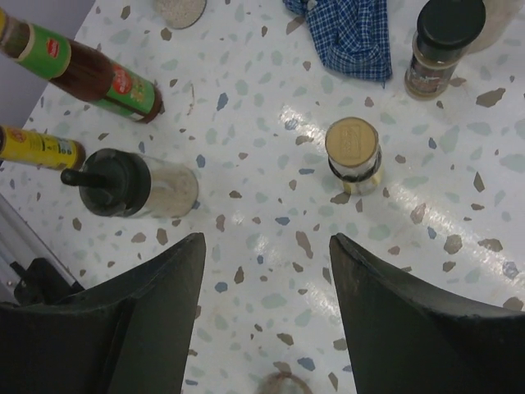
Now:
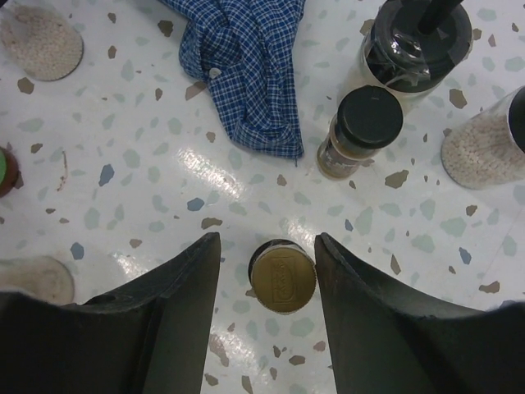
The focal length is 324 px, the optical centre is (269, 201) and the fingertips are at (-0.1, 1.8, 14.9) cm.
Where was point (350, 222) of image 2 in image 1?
[434, 140]
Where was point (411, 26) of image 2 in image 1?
out of view
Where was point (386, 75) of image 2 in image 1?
out of view
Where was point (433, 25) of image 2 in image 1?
out of view
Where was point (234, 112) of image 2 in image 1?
[327, 39]
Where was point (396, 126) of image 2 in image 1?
[478, 22]
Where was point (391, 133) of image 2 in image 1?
[473, 30]
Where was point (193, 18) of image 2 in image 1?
out of view
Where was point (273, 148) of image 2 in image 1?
[362, 71]
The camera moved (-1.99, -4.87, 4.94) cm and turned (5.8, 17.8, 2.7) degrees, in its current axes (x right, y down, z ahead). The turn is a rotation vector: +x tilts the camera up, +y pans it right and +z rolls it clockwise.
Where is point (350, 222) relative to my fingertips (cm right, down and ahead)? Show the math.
Same point in image 1: (434, 140)
Lens distortion: small
With the camera's turn undone = (434, 140) rotated by (-5.8, -17.8, -2.7) degrees = (318, 173)
Disparity in y = 173 - 222 = -49 px
Pixels from centre = 173 - 201 = -28 px
Depth = (focal length * move down - pixels from centre * move ahead) / disparity = (324 * (-4.87) - (-28) * 4.94) / (-49) = (-1577.88 - (-138.32)) / (-49) = -1439.56 / (-49) = 29.4 cm
Right of the camera = (x - centre x) * depth / focal length = (350 - 269) * 29.4 / 324 = 7.4 cm
Down from the camera = (y - centre y) * depth / focal length = (222 - 201) * 29.4 / 324 = 1.9 cm
From the fingertips = (right, down, depth) - fingertips = (7.4, 1.9, 29.4) - (-0.1, 1.8, 14.9) = (7.5, 0.1, 14.5) cm
Between the fingers? no
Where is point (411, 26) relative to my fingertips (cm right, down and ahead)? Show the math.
Same point in image 1: out of view, so can't triangulate
Estimated depth ≈ 19.9 cm
Right of the camera ≈ 8.9 cm
Down from the camera ≈ -10.9 cm
From the fingertips = (right, down, depth) - fingertips = (8.9, -10.9, 19.9) - (-0.1, 1.8, 14.9) = (9.0, -12.7, 5.0) cm
Between the fingers? no
